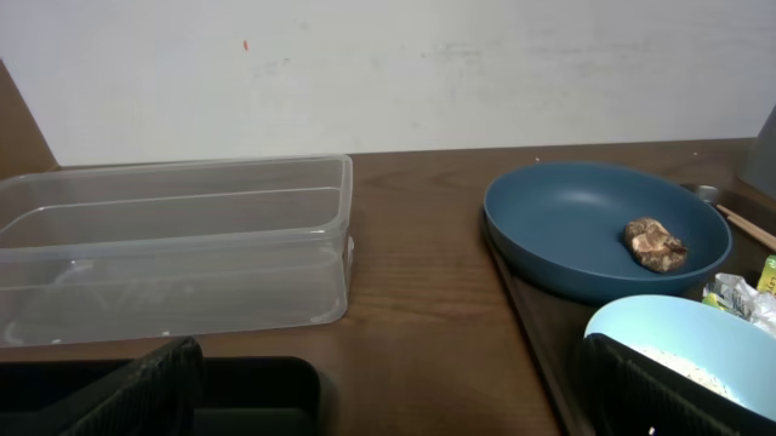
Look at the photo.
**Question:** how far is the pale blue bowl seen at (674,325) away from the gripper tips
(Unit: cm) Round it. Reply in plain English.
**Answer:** The pale blue bowl lies roughly 25 centimetres from the fingertips.

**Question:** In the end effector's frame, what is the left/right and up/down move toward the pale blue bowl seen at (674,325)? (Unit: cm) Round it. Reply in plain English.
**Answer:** To line the gripper up with the pale blue bowl seen at (674,325) in its own frame, it should move 19 centimetres to the right and 10 centimetres down.

